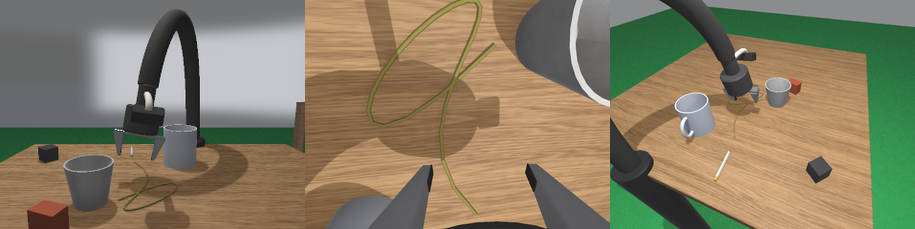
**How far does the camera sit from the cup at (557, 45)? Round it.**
Approximately 3 inches.

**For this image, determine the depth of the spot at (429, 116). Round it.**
Approximately 6 inches.

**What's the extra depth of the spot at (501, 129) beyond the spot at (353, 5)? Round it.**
Approximately 2 inches.

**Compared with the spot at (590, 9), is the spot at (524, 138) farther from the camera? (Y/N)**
Y.

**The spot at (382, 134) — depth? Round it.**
Approximately 6 inches.

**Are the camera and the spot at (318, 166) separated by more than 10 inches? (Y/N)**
N.

